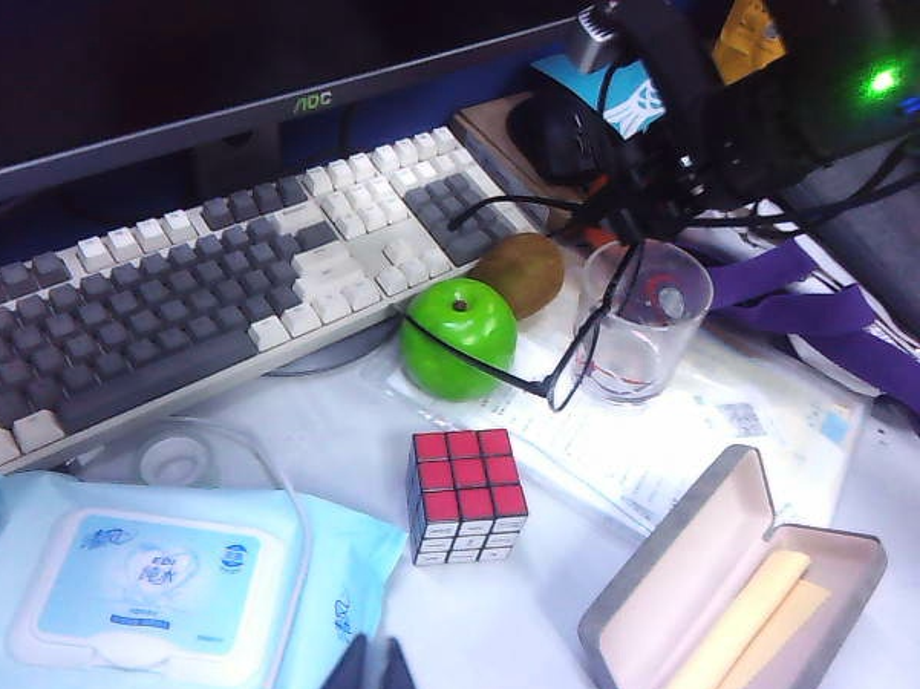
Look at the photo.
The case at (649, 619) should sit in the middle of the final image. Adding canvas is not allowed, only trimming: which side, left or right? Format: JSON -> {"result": "left"}
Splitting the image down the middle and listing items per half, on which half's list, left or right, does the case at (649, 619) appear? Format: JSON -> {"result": "right"}
